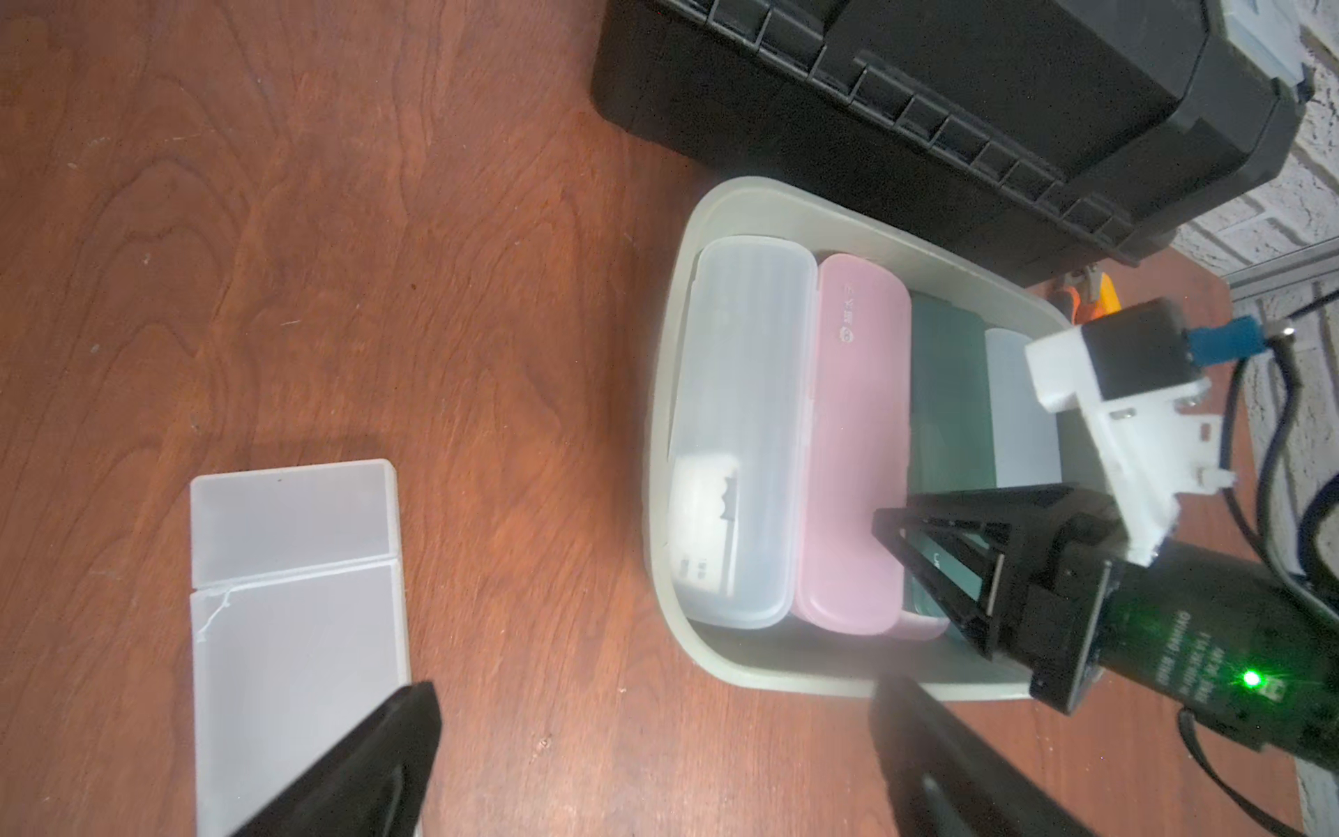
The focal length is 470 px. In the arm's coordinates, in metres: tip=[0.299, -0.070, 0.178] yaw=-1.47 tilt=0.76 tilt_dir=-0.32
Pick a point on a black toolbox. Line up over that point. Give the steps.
Black toolbox: at (1034, 132)
Going straight down, the gripper lands at: (543, 600)
Gap right in the image ≈ 0.246 m
Gap up in the image ≈ 0.243 m
Image right, in the arm's axes = (cos(yaw), sin(yaw)) = (cos(-1.47), sin(-1.47)) = (0.101, -0.995)
Image up, in the arm's axes = (-sin(yaw), cos(yaw)) = (0.995, 0.101)
Move = gap right · image right + gap up · image up = 0.246 · (0.101, -0.995) + 0.243 · (0.995, 0.101) = (0.267, -0.220) m
Goal = tip + move = (0.299, -0.070) + (0.267, -0.220) = (0.566, -0.290) m
Distance to move = √(0.267² + (-0.220)²) = 0.346 m
Lined up before the move (within 0.02 m)? 0.346 ≥ 0.02, so no
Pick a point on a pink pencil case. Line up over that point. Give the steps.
Pink pencil case: at (848, 573)
Going straight down, the gripper lands at: (543, 600)
Gap right in the image ≈ 0.168 m
Gap up in the image ≈ 0.010 m
Image right, in the arm's axes = (cos(yaw), sin(yaw)) = (cos(-1.47), sin(-1.47)) = (0.101, -0.995)
Image up, in the arm's axes = (-sin(yaw), cos(yaw)) = (0.995, 0.101)
Move = gap right · image right + gap up · image up = 0.168 · (0.101, -0.995) + 0.010 · (0.995, 0.101) = (0.027, -0.166) m
Goal = tip + move = (0.299, -0.070) + (0.027, -0.166) = (0.326, -0.236) m
Distance to move = √(0.027² + (-0.166)²) = 0.168 m
Lined up before the move (within 0.02 m)? 0.168 ≥ 0.02, so no
